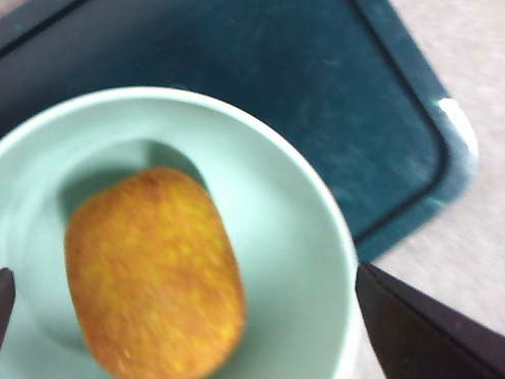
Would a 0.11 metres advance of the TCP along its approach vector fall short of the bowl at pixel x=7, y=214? No
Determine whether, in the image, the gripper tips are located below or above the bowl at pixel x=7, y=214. In the image, the gripper tips are below the bowl at pixel x=7, y=214.
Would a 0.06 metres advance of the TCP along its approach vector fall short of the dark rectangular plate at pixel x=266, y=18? Yes
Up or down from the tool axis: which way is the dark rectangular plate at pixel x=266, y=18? For pointing at the dark rectangular plate at pixel x=266, y=18, the required vertical shift in the tool frame is up.
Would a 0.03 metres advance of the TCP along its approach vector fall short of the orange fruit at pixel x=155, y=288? No
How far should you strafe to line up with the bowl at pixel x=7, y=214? 6.5 centimetres to the left to line up with the bowl at pixel x=7, y=214.
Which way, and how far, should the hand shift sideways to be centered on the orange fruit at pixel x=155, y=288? 1.1 centimetres to the left.
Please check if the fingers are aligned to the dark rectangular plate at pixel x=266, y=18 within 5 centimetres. No
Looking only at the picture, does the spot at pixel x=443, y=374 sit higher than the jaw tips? No.
